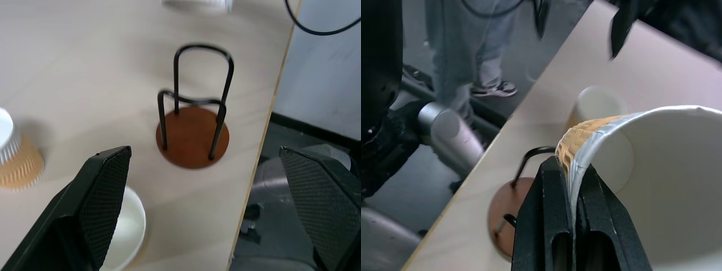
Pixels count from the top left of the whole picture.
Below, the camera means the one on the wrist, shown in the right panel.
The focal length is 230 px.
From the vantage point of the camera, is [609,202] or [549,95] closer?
[609,202]

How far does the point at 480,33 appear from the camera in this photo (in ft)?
2.38

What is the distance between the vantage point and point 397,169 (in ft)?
1.29

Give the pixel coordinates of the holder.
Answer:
(507,218)

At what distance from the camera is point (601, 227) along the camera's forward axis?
59mm

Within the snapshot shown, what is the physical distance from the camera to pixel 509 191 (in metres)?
0.31

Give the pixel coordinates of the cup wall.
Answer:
[655,186]

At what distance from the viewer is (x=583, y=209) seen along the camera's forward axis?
63mm

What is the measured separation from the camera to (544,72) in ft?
1.46

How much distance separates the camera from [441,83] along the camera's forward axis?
2.918ft

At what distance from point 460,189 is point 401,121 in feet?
0.58

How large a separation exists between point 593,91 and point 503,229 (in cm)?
22.6

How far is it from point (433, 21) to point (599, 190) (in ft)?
2.50

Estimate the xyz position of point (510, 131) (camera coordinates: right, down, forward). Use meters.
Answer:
(-0.051, -0.006, 0.361)

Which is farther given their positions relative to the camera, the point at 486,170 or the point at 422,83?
the point at 422,83

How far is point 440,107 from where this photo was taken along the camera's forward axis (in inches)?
17.50

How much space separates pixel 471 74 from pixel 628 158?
0.86 meters

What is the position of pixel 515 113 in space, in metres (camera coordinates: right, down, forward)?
(-0.044, -0.037, 0.380)

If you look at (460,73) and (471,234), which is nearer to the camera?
(471,234)
